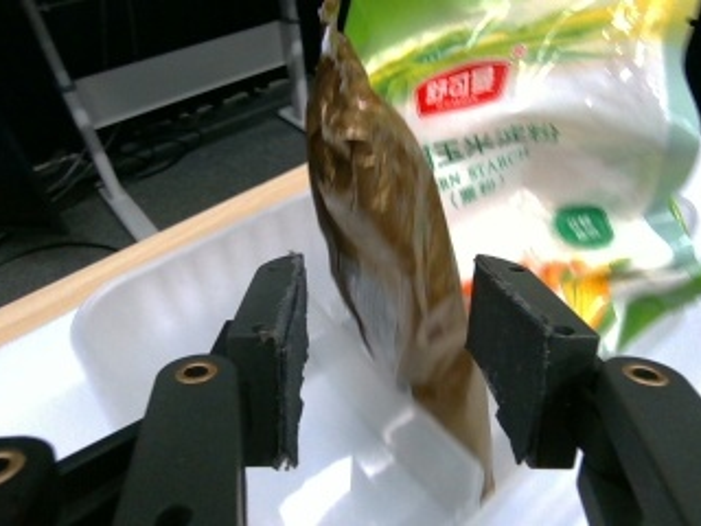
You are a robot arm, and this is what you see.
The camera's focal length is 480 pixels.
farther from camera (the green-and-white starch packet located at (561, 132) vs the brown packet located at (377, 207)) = green-and-white starch packet
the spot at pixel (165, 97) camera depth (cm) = 152.0
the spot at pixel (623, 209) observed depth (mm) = 202
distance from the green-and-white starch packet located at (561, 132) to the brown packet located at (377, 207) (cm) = 11.7
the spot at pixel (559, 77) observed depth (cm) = 17.2
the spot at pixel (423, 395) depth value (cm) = 15.2
